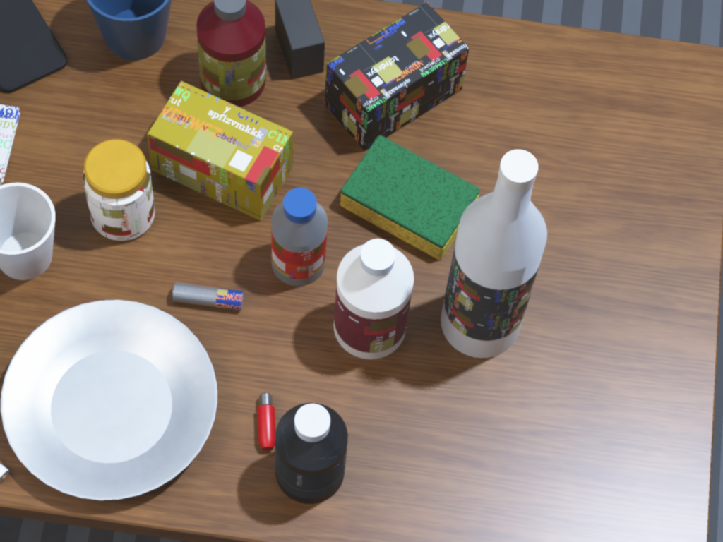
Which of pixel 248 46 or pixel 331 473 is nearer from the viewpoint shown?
pixel 331 473

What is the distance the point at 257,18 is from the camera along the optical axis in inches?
67.68

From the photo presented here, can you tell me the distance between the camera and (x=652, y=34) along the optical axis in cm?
264.2

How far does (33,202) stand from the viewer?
168.2cm

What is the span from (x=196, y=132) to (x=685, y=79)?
0.510 meters

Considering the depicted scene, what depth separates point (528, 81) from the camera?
72.02 inches

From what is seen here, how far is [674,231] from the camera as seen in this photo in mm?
1761

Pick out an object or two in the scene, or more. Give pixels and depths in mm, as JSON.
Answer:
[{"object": "box", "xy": [220, 150], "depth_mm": 1696}, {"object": "jar", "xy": [118, 190], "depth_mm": 1643}]

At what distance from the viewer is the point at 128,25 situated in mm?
1743

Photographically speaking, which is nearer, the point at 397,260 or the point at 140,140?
the point at 397,260

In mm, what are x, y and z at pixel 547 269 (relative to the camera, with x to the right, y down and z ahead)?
(179, -1, 1736)

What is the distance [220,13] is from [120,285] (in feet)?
0.898

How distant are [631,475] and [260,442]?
0.341m

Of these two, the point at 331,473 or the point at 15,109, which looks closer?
the point at 331,473

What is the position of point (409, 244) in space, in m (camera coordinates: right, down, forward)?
(0.047, -0.026, 1.742)

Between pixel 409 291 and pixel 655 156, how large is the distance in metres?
0.345

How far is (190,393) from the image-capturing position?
1.652m

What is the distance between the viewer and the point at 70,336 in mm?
1669
